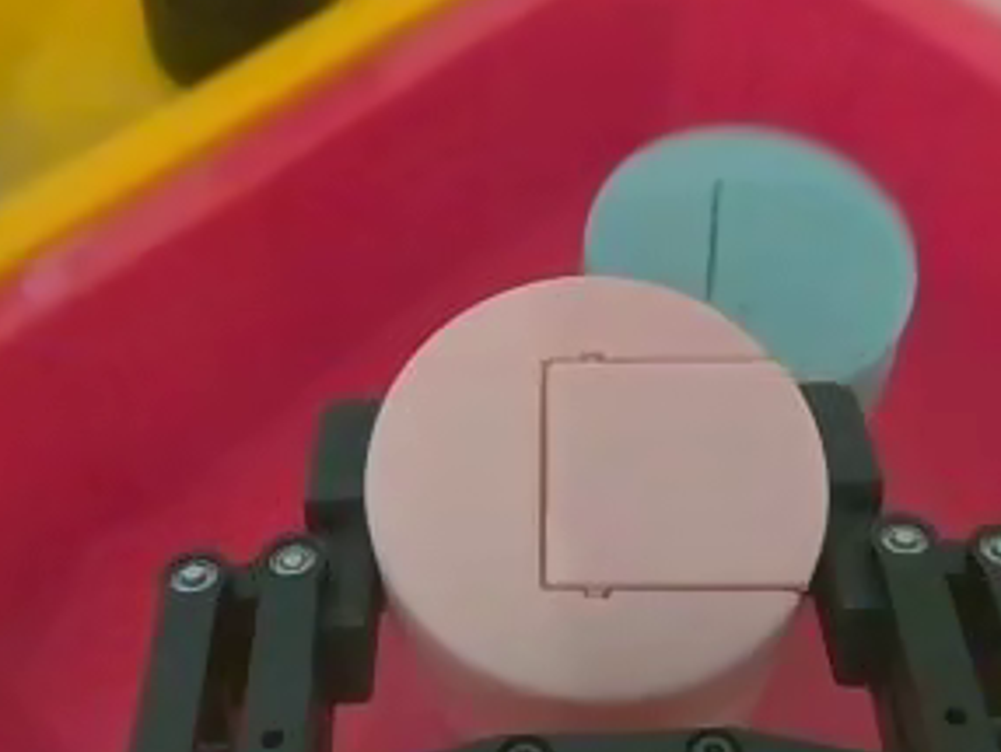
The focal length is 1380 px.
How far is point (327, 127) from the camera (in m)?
0.23
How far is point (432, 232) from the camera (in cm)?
27.5
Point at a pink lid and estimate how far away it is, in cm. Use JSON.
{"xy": [593, 477], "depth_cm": 14.5}
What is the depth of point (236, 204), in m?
0.23
